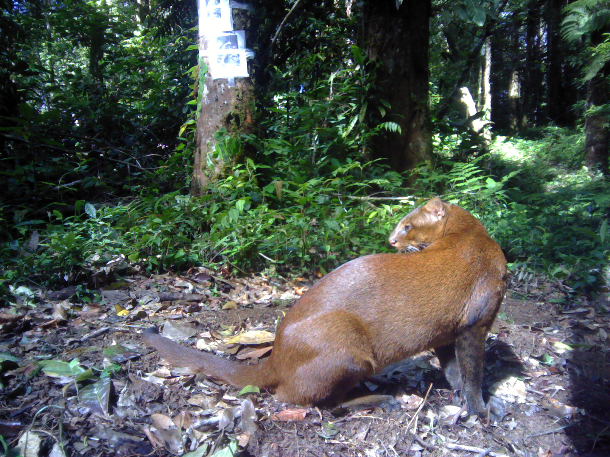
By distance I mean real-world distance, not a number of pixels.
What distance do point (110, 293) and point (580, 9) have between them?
9.44 metres

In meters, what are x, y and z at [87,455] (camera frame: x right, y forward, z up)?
(-0.97, 1.83, -1.01)

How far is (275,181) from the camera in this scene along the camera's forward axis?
15.3 feet

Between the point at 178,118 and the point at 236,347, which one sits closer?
the point at 236,347

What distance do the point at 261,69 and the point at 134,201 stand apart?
10.8 ft

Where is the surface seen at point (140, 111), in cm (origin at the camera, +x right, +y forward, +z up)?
(-296, 735, 210)

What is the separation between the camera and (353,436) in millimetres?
2334

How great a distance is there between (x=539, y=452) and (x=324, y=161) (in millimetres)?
4013

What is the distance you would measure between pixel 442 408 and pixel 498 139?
11.7 meters

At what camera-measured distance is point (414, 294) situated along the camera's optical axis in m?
2.58

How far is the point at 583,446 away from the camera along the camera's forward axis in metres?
2.33

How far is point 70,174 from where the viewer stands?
583 centimetres

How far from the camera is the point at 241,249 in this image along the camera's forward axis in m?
4.00

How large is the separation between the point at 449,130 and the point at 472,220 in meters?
4.28

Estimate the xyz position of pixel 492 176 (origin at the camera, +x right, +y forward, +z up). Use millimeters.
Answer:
(3294, 7191, 920)

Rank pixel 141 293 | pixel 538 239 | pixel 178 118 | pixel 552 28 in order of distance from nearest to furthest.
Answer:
pixel 141 293
pixel 538 239
pixel 178 118
pixel 552 28

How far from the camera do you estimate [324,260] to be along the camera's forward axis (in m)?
4.23

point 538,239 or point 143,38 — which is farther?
point 143,38

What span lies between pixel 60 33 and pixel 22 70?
5.41 ft

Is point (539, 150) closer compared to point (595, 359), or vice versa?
point (595, 359)

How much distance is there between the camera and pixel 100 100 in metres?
7.23

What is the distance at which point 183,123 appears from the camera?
7.08 m

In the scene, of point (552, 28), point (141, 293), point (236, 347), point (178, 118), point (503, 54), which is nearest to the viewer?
point (236, 347)
